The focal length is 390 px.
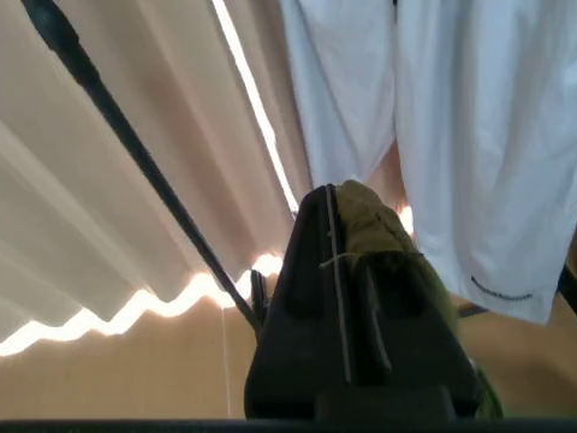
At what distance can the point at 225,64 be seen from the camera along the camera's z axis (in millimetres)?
611

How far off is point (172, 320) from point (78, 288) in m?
0.253

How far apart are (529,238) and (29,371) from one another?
51.25 inches

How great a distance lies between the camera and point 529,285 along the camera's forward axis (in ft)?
1.878

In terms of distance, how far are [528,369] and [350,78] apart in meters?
0.707

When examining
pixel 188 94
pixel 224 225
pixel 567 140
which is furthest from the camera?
pixel 224 225

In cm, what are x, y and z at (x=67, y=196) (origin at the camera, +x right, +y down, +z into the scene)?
(-42.2, -3.8, 77.2)

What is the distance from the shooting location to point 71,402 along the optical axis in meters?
1.053

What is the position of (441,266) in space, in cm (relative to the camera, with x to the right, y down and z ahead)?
(28.7, 9.3, 71.8)

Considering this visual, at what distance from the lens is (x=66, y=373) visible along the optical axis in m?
1.108

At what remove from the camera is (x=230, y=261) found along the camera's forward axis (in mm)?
1043

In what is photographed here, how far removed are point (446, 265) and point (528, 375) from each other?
13.16 inches

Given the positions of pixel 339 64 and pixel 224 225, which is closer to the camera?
pixel 339 64

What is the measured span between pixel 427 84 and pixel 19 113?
619 mm

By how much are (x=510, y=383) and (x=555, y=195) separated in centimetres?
55.0

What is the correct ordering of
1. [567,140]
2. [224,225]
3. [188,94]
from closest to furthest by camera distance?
1. [567,140]
2. [188,94]
3. [224,225]

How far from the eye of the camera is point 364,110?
23.12 inches

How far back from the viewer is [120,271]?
1027 millimetres

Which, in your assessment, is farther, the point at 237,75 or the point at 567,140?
the point at 237,75

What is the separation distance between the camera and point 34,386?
1110mm

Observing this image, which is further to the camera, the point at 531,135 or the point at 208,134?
the point at 208,134

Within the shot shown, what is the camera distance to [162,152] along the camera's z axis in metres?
0.759

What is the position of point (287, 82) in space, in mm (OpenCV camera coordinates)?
(0, -225, 655)
